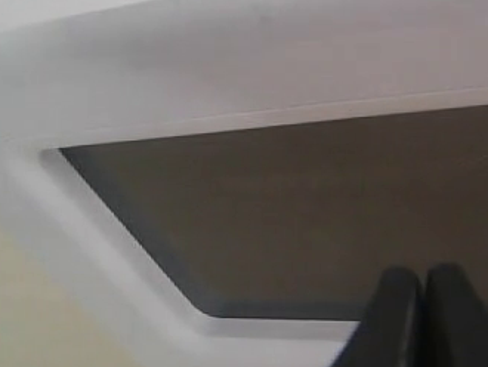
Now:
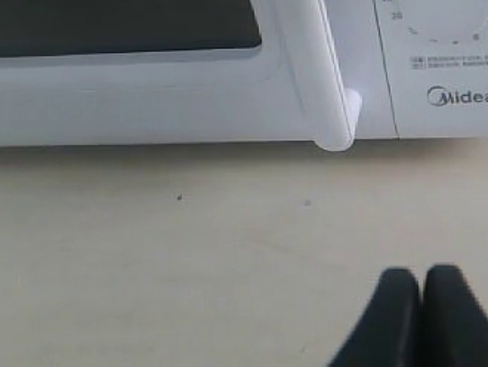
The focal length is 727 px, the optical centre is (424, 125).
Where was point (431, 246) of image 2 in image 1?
out of view
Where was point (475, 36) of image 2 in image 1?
out of view
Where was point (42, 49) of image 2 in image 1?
hidden
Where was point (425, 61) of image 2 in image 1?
out of view
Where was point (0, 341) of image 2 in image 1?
out of view
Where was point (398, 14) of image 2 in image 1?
out of view
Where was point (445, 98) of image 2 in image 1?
out of view
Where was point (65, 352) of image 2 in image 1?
out of view
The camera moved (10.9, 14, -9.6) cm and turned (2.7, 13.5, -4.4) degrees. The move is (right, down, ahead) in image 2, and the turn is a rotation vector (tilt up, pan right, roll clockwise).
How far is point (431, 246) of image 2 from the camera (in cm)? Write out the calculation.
Same point in image 1: out of view, so can't triangulate
Estimated depth ≈ 36.3 cm
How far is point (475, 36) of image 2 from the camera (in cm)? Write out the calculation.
Same point in image 1: out of view, so can't triangulate
Estimated depth ≈ 35.4 cm
